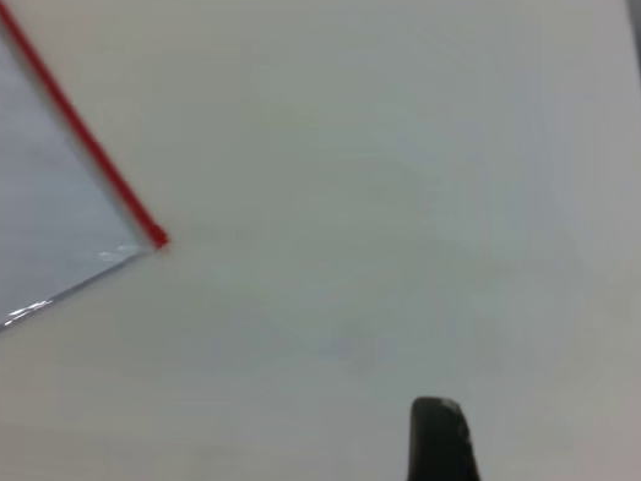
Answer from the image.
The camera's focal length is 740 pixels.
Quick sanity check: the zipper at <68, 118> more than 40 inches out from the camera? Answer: No
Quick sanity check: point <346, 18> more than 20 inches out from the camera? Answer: Yes
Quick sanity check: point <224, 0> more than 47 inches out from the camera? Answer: No
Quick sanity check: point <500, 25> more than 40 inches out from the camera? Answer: No
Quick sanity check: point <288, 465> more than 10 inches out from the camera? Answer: Yes
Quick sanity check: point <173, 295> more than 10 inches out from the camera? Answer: Yes
